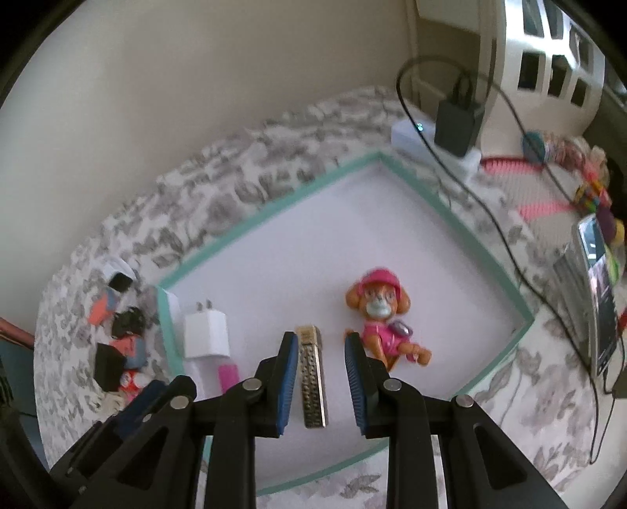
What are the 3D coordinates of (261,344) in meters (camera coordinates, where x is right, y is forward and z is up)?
(-0.050, 0.203, -0.061)

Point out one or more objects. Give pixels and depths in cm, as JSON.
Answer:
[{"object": "toy dog", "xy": [382, 313], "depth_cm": 16.2}, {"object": "gold bar", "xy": [312, 382], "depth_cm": 16.3}, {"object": "tray", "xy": [314, 243], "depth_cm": 23.3}, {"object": "charger", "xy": [206, 331], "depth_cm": 19.1}]

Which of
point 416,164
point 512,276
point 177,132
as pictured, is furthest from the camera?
point 177,132

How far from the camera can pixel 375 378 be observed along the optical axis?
81 mm

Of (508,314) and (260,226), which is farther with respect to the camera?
(260,226)

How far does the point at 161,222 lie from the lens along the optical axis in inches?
12.30

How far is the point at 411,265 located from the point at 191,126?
1.523 ft

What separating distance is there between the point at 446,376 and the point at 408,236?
5.13 inches

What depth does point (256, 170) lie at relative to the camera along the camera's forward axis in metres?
0.303

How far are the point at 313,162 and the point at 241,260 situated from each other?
0.152 meters

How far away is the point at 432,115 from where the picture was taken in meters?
0.375

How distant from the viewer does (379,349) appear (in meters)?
0.156

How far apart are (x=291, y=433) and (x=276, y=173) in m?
0.288

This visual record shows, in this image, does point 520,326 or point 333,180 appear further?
point 333,180

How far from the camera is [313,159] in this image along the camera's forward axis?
28.5 cm

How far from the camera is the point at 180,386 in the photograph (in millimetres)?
115

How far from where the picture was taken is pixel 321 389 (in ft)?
0.530

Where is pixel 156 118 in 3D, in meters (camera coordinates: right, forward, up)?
(-0.311, 0.312, 0.304)
